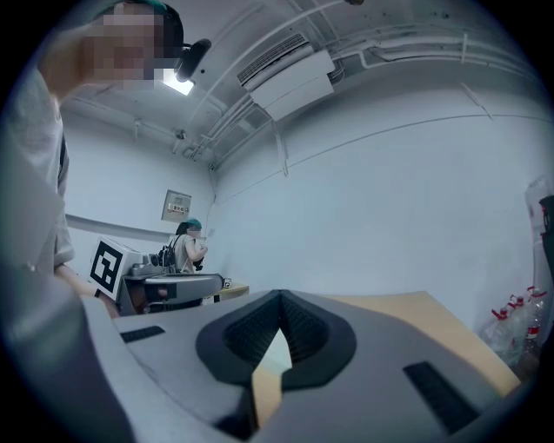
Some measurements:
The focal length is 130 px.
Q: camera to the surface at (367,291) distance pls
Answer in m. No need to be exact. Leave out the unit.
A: 0.8
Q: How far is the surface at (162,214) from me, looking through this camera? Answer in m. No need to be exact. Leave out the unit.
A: 1.8
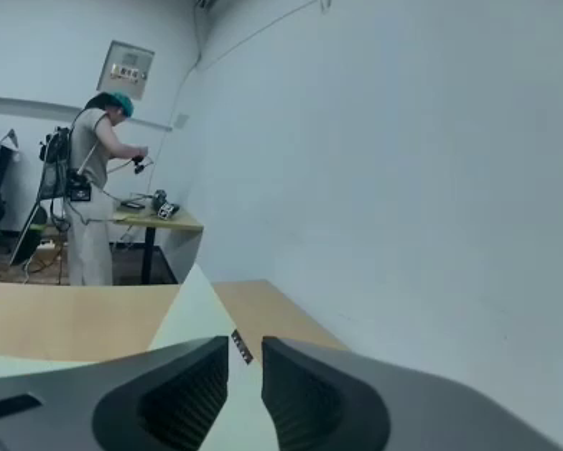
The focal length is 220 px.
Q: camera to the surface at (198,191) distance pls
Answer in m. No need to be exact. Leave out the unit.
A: 1.6
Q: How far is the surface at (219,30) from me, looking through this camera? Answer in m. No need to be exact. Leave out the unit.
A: 1.7
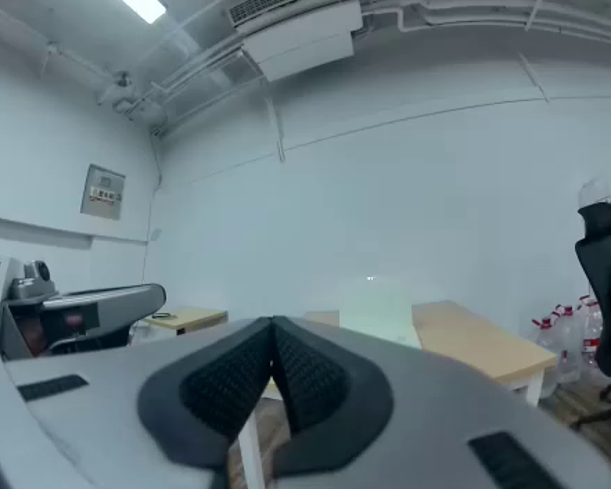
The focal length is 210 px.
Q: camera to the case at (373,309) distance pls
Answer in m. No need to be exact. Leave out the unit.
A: 1.0
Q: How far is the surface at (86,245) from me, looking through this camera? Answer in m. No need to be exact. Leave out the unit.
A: 1.5
